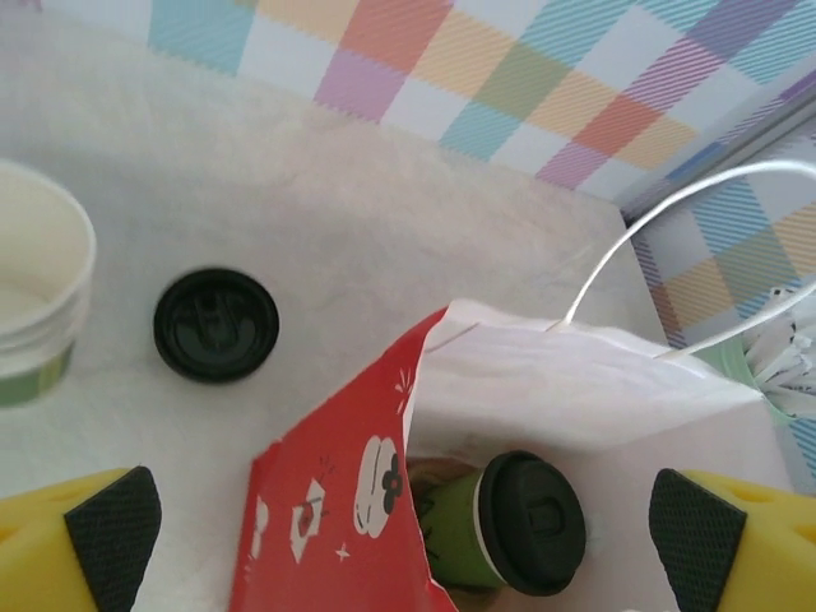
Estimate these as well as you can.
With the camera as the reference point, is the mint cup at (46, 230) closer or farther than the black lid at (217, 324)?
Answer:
Closer
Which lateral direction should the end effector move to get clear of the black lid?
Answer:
Right
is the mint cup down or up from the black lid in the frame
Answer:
Up
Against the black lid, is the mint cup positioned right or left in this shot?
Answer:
Left
